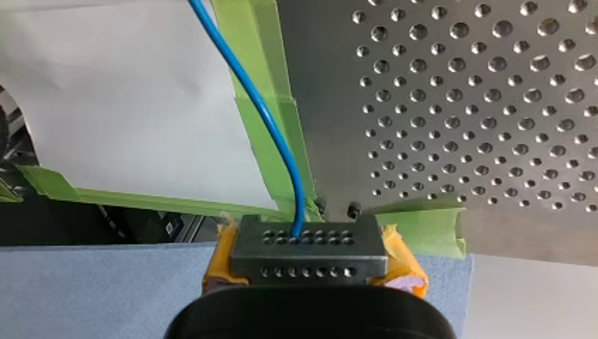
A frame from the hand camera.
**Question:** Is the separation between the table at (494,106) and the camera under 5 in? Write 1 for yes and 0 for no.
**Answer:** 0

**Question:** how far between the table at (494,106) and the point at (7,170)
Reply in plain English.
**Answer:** Straight-line distance, the table at (494,106) to the point at (7,170): 19.4 in.

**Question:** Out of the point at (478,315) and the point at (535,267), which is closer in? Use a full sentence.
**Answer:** Out of the point at (478,315) and the point at (535,267), closest to the camera is the point at (535,267).

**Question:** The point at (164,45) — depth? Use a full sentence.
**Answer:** The point at (164,45) lies at roughly 11.0 in from the camera.

